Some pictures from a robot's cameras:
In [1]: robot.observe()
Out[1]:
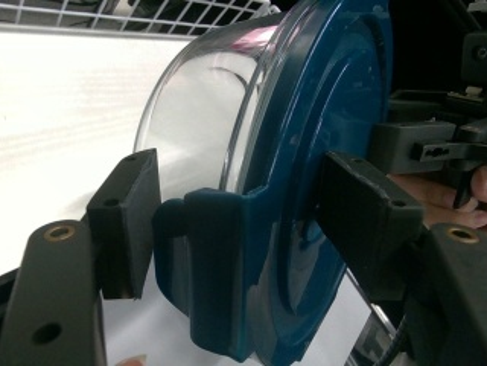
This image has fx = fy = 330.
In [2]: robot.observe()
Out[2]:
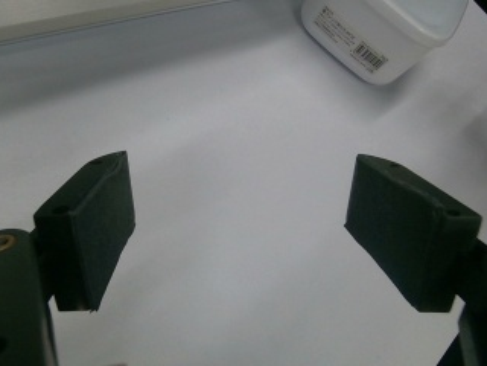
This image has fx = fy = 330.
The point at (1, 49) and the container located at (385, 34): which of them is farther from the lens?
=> That's the container located at (385, 34).
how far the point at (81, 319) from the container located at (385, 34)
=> 27.0 cm or so.
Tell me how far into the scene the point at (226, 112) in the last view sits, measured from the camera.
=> It's roughly 22.5 cm from the lens.
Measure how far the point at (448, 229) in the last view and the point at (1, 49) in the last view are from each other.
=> The distance is about 22.4 cm.
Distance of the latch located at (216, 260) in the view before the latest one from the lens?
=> It's 8.6 cm away.
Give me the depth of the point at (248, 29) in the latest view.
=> It's roughly 27.1 cm from the lens.
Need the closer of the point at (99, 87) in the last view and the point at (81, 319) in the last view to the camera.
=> The point at (81, 319) in the last view.
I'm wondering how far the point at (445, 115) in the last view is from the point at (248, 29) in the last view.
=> About 21.1 cm, straight-line.
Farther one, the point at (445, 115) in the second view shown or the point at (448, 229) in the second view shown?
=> The point at (445, 115) in the second view shown sits farther back.
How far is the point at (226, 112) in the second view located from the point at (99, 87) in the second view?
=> It comes to 8.2 cm.
